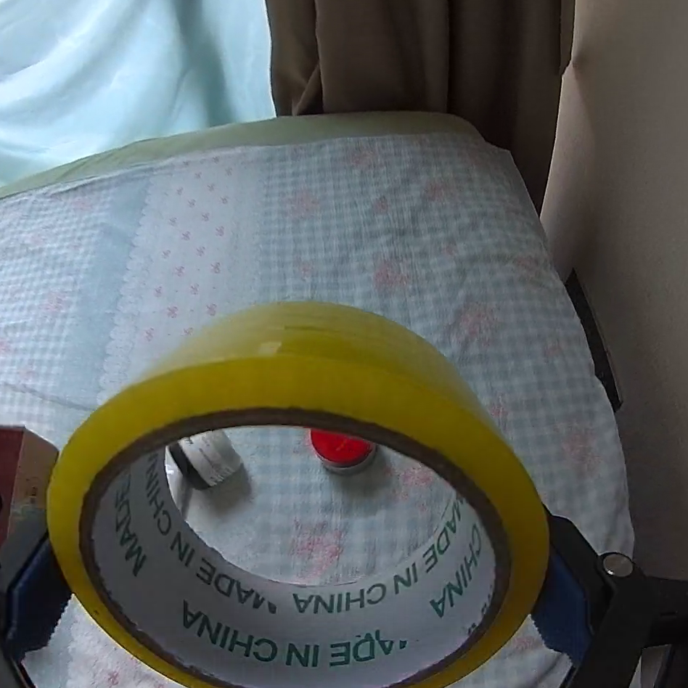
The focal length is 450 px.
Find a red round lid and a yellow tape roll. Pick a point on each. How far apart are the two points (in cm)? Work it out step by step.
Red round lid: pixel (335, 448), depth ≈ 34.9 cm
Yellow tape roll: pixel (242, 639), depth ≈ 9.9 cm
Difference across the image ≈ 4.8 cm
Depth difference = 34.9 − 9.9 = 25.0 cm
Total distance = √(difference across the image² + depth difference²) = √(4.8² + 25.0²) = 25.5 cm
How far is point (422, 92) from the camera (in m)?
0.647
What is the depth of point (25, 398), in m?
0.471
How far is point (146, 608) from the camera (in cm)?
8.9
